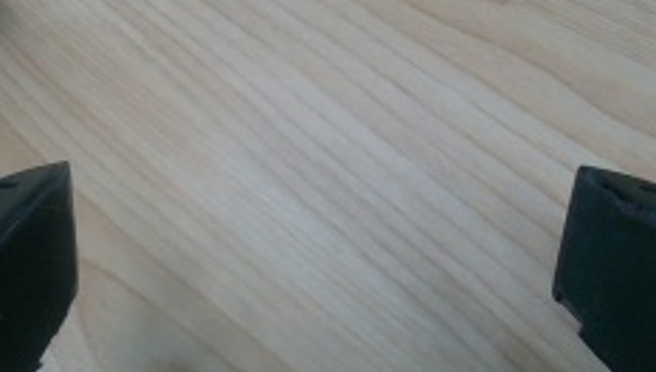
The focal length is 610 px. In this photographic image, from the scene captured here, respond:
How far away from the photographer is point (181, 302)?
0.12 metres

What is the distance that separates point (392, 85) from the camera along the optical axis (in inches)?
6.16

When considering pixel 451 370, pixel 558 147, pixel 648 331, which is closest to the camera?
pixel 648 331

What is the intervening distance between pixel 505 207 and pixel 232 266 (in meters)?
0.06

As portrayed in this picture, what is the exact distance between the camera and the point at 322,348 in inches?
4.65

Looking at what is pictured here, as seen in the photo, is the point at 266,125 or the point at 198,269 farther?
the point at 266,125

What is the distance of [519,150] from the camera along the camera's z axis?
144mm

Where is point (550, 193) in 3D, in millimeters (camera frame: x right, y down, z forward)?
(47, 1, 137)

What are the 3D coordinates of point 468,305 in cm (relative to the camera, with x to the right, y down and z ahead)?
(2.7, 2.3, 12.3)

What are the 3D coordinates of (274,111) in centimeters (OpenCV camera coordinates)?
(-1.4, -1.9, 15.3)

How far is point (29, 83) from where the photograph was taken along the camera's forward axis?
0.533 feet

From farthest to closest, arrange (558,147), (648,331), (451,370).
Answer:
(558,147) > (451,370) > (648,331)

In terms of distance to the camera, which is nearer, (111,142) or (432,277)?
(432,277)

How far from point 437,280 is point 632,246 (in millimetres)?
47

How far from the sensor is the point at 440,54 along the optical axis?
0.16m

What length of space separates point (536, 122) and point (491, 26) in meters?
0.03

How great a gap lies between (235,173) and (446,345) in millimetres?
60

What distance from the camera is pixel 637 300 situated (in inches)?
3.31

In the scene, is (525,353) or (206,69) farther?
(206,69)

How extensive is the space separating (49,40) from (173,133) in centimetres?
5.7

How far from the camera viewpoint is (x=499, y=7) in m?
0.17

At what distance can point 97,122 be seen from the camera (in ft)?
0.50

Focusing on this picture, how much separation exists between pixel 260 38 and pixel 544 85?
7.4cm
